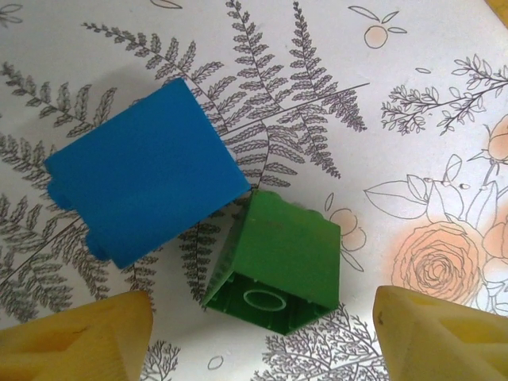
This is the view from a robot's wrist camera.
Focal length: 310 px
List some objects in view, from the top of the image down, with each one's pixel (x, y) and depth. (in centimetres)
- blue toy block: [159, 167], 7.4 cm
- green toy block: [277, 267], 8.3 cm

